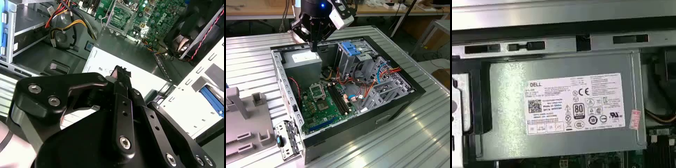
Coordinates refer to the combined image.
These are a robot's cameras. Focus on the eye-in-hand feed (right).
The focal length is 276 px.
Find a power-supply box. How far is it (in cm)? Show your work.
Pixel: (567, 108)
Edges: (491, 110), (642, 99)
Apparent size = sqrt((642 - 491)^2 + (110 - 99)^2) = 151 px
Real size: about 11.8 cm
Depth = focal length * real size / apparent size = 276 * 11.8 / 151 = 21.6 cm
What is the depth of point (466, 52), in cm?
20.6
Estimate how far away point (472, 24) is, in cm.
37.5
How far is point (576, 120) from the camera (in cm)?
21.5
